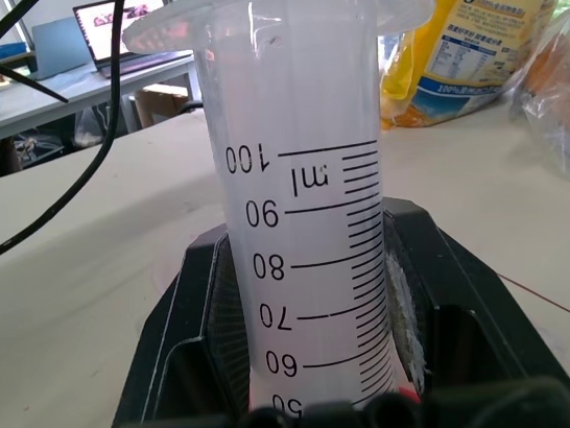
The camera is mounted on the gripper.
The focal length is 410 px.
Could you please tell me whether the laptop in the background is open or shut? The laptop is open, with its screen lit.
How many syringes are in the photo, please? Just one.
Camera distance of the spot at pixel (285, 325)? 0.077 metres
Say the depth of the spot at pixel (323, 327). 0.077 metres
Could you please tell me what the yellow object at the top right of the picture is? It is a yellow plastic package with printed labels on it.
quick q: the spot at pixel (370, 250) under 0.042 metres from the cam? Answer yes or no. no
